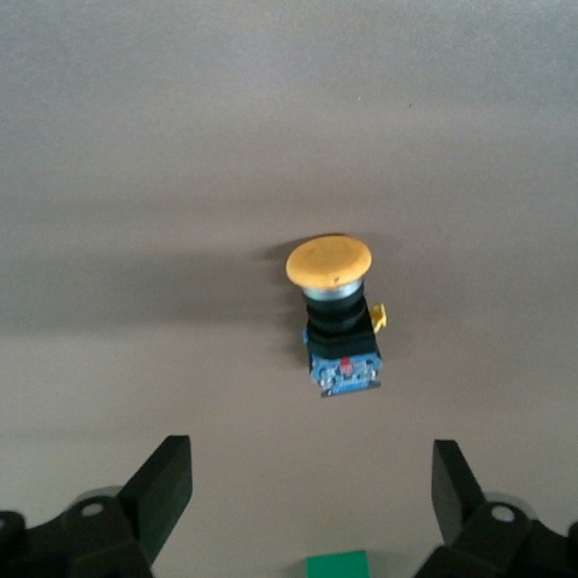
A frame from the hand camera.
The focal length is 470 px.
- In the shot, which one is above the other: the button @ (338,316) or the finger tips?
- the button @ (338,316)
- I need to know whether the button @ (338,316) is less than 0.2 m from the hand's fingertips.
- yep
